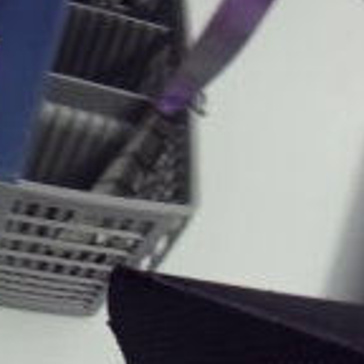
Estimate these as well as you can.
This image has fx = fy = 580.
What is the depth value of the point at <44, 281>?
a: 50.9 cm
b: 25.1 cm
Answer: b
Given the point at <266, 269> and the point at <1, 132>, return the one farther from the camera.
a: the point at <266, 269>
b: the point at <1, 132>
Answer: a
The point at <163, 148> and the point at <266, 362>: which is further from the camera?
a: the point at <266, 362>
b: the point at <163, 148>
Answer: b
